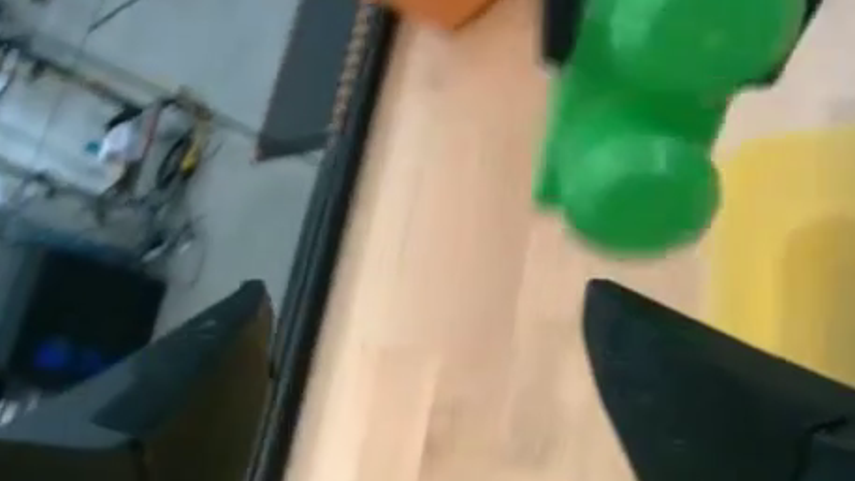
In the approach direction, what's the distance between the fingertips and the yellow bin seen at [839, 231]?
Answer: 13.1 centimeters
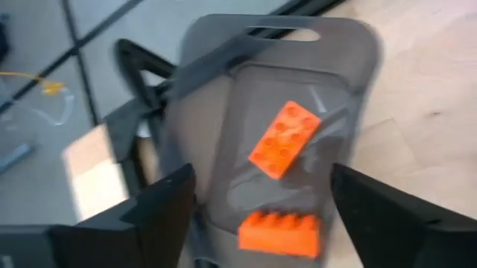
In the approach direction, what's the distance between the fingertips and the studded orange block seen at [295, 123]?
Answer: 9.8 centimeters
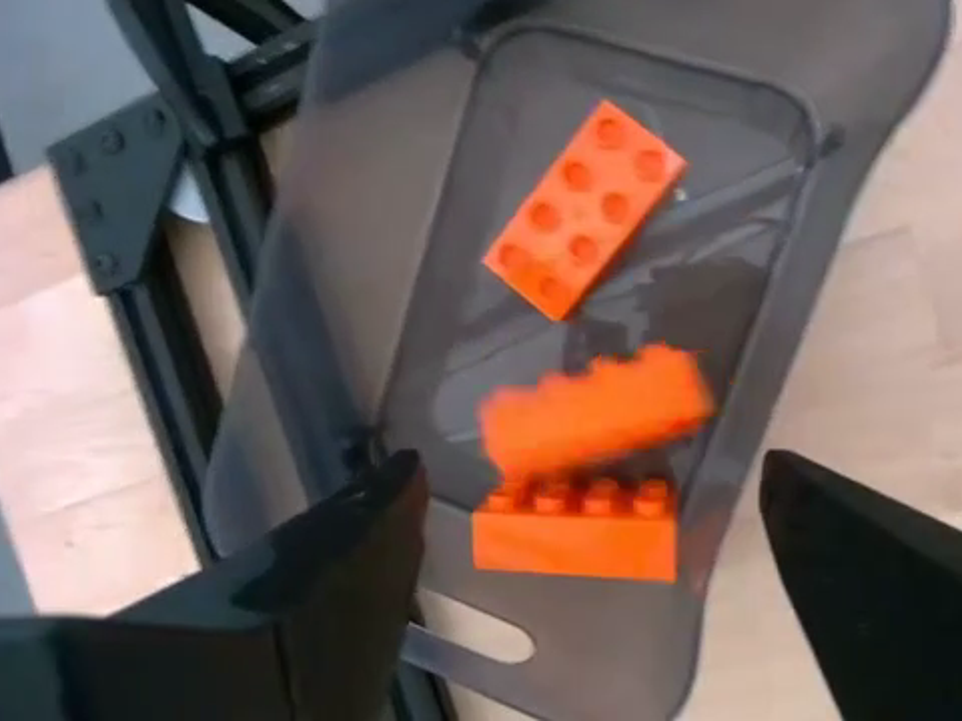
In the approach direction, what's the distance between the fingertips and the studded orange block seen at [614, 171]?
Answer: 10.2 centimeters
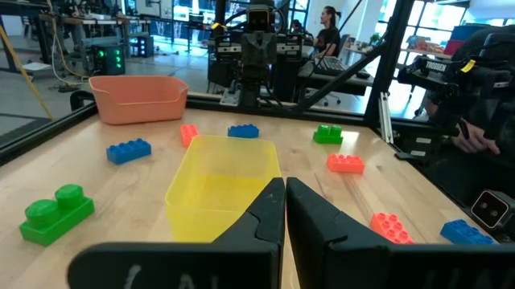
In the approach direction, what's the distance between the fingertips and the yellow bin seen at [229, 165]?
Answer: 29.5 centimeters
